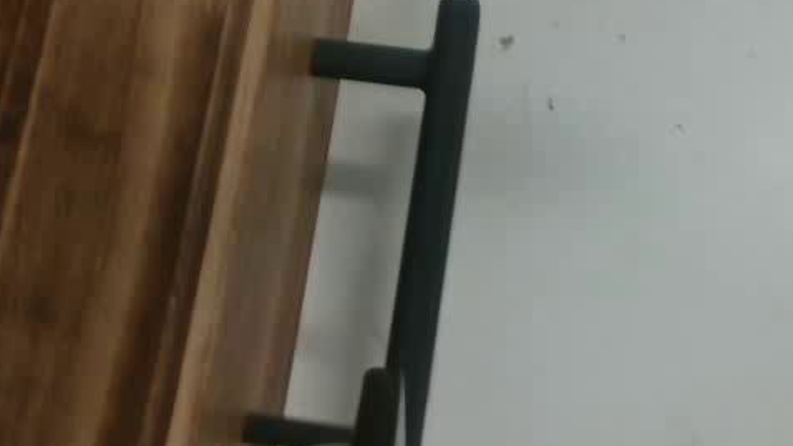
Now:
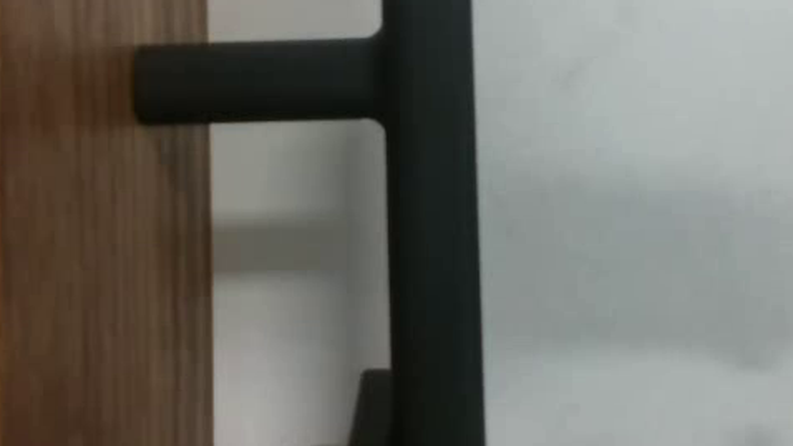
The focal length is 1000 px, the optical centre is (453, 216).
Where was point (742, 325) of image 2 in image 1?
out of view
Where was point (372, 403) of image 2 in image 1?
on the gripper
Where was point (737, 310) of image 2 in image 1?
out of view
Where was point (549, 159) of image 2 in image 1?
out of view
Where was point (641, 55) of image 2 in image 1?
out of view
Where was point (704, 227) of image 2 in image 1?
out of view
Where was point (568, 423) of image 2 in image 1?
out of view
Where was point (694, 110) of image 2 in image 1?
out of view
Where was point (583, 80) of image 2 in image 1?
out of view
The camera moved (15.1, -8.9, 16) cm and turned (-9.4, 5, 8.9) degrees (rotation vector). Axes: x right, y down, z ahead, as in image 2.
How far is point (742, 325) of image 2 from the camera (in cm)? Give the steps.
Same point in image 1: out of view, so can't triangulate
Estimated depth ≈ 24.0 cm
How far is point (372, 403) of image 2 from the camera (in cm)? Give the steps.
Same point in image 1: it moves with the camera, so can't triangulate
Estimated depth ≈ 15.7 cm
